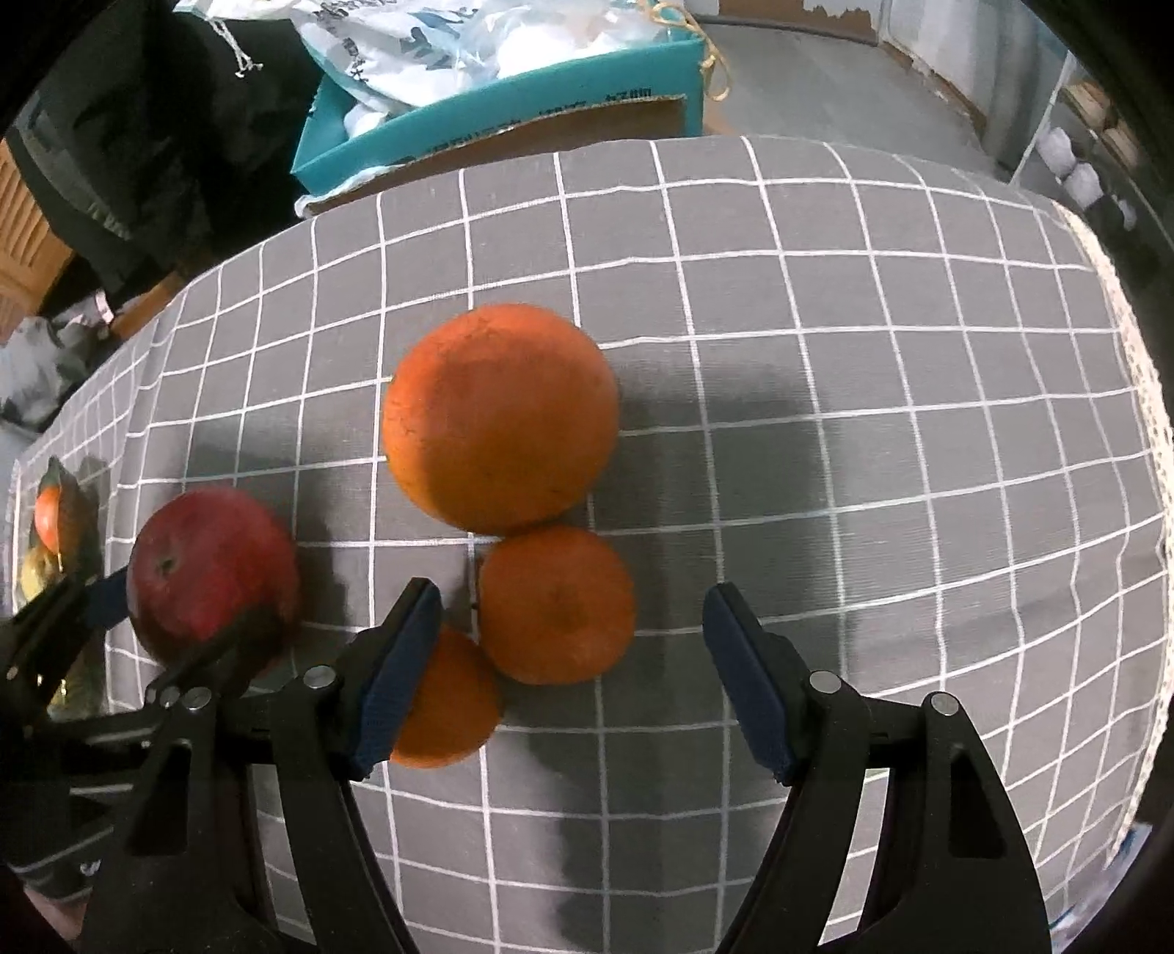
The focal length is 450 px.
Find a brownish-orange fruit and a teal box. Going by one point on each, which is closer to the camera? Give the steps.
Brownish-orange fruit: pixel (503, 405), depth ≈ 10.1 cm
Teal box: pixel (320, 166), depth ≈ 26.3 cm
Comparison: 10.1 < 26.3
Answer: brownish-orange fruit
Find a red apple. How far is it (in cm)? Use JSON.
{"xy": [213, 555], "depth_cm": 10.7}
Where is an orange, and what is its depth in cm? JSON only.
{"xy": [454, 713], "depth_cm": 10.6}
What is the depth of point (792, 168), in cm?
13.7
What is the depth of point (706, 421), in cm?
14.4
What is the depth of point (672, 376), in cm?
14.9
